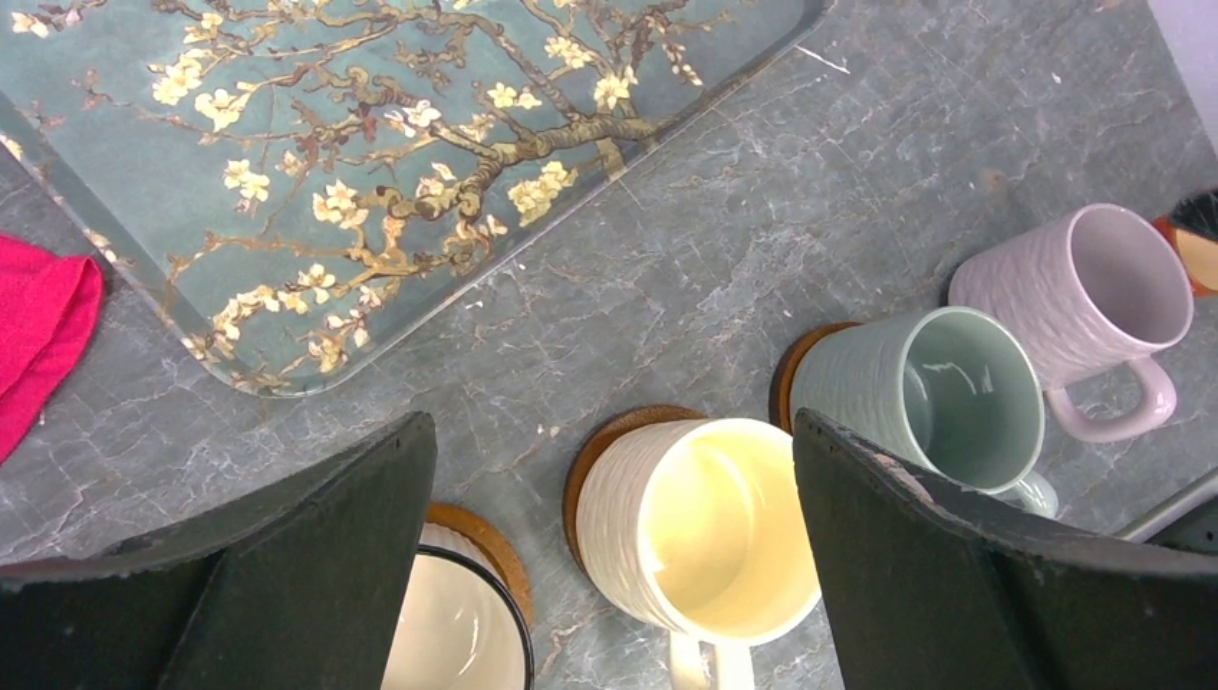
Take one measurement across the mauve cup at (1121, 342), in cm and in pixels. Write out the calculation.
Actual size ~ 12.1 cm
Edge pixels: (1024, 234), (1175, 401)
Size in the image = sqrt((1175 - 1024)**2 + (401 - 234)**2) = 225 px
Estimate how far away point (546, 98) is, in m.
0.36
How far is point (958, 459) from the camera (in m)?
0.33
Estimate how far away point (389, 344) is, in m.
0.31
